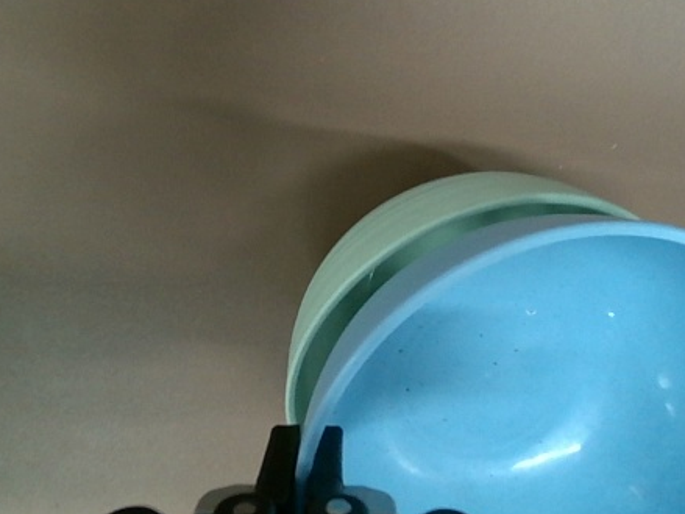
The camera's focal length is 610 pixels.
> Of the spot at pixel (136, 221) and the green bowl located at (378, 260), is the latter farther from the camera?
Nope.
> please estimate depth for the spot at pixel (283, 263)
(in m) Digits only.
0.226
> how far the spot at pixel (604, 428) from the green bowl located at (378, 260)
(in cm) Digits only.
9.2
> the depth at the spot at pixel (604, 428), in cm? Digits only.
19.0
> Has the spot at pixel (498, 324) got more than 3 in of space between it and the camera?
Yep.
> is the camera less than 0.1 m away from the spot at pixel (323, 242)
Nope.
